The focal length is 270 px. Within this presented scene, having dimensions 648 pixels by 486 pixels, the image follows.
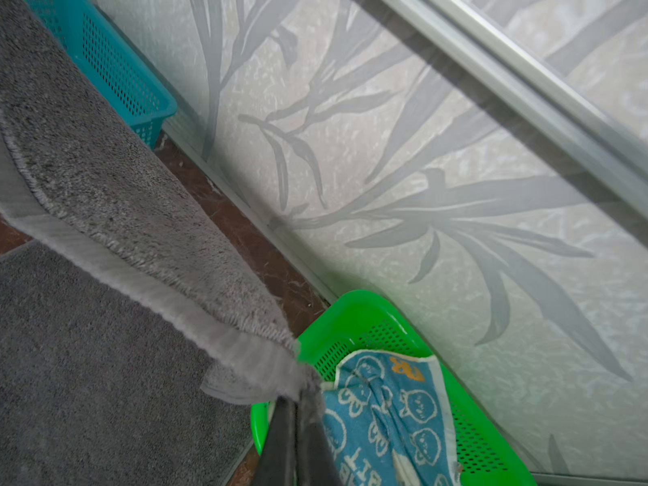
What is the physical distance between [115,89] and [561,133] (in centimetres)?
68.9

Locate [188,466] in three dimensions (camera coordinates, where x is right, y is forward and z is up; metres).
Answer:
(-0.161, 0.305, -0.247)

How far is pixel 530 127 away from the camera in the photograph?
28.9cm

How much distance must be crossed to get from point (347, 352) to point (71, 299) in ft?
1.359

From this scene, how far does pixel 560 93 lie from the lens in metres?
0.240

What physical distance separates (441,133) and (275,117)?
0.244 metres

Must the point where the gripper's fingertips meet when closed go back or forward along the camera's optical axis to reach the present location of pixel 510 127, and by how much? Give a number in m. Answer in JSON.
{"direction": "forward", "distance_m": 0.203}

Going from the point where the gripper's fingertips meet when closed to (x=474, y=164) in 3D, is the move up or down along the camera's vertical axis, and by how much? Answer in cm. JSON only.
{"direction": "up", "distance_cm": 13.3}

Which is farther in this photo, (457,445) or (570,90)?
(457,445)

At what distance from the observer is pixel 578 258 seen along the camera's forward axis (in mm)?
323

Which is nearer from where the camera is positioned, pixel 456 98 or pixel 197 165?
pixel 456 98

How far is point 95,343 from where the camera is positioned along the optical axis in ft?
1.038

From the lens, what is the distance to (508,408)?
46.8 centimetres

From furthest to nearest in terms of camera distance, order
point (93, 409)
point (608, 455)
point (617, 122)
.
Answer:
point (608, 455)
point (93, 409)
point (617, 122)

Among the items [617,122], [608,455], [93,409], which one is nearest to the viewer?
[617,122]

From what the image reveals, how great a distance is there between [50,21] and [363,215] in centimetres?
68.4

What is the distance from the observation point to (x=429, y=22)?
0.254m

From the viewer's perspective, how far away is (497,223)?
34.6 centimetres

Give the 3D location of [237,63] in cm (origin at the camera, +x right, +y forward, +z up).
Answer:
(-13.8, 41.8, 26.4)

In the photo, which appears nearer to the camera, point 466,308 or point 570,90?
point 570,90

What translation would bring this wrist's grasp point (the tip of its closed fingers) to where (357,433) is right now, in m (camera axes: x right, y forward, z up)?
(0.055, 0.284, -0.190)

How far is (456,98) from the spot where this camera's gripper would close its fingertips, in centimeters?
32.2

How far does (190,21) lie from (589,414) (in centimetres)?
78.2

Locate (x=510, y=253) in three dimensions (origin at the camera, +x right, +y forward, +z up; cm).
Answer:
(21.9, 35.6, -1.2)

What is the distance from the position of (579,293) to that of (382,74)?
1.041 ft

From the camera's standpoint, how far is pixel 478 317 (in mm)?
419

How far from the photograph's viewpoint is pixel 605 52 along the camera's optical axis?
244mm
